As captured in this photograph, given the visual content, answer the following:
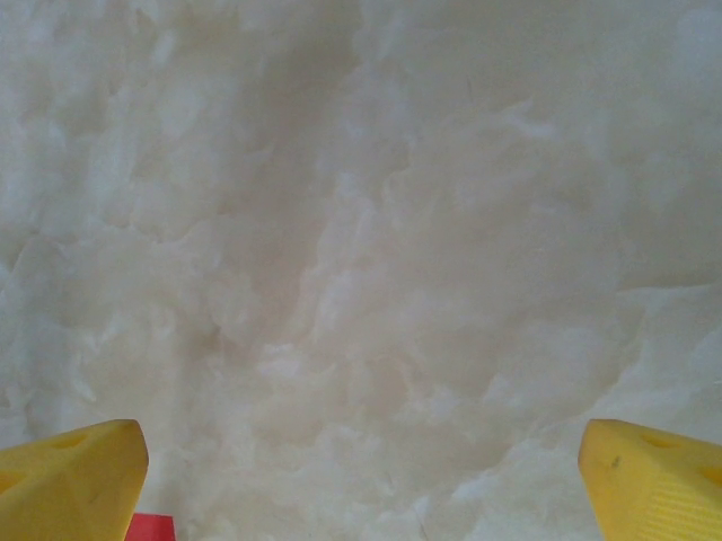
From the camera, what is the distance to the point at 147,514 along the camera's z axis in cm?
20.3

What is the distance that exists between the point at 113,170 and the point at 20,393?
13.6 cm

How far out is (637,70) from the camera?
0.127 metres

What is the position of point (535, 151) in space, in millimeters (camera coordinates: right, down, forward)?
(54, -39, 138)

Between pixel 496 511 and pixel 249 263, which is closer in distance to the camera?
pixel 496 511

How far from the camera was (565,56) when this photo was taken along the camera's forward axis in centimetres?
13.5

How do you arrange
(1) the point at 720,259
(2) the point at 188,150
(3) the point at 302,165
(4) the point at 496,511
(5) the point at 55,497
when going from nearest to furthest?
(5) the point at 55,497
(1) the point at 720,259
(4) the point at 496,511
(3) the point at 302,165
(2) the point at 188,150

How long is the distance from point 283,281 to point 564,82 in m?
0.118

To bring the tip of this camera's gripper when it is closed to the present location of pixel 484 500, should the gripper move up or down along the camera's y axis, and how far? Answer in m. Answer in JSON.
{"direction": "down", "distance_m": 0.039}

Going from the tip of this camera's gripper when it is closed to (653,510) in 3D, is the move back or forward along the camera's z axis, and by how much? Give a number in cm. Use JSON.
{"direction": "back", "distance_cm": 2.1}

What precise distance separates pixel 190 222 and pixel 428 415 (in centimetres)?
12.7

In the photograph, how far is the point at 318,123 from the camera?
0.167m

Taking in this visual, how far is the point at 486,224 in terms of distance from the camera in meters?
0.144

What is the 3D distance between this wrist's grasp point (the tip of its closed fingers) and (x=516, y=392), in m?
0.068

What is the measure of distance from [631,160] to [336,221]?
0.315 ft

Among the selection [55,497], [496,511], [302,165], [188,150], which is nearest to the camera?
[55,497]

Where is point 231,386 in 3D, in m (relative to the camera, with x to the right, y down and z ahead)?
(-0.054, 0.046, 0.184)

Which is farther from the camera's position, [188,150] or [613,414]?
[188,150]

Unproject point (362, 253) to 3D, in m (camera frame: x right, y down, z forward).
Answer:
(0.001, -0.008, 0.161)

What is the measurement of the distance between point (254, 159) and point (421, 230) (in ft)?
0.249

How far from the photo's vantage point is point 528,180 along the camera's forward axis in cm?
13.9

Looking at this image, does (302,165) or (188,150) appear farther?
(188,150)

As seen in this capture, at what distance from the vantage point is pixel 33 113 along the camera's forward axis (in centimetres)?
23.3

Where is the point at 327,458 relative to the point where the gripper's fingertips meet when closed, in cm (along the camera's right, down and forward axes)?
(-1.3, 3.4, 7.4)

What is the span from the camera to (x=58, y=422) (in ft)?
0.746

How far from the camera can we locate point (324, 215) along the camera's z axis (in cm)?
16.7

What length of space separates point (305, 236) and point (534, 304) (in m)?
0.085
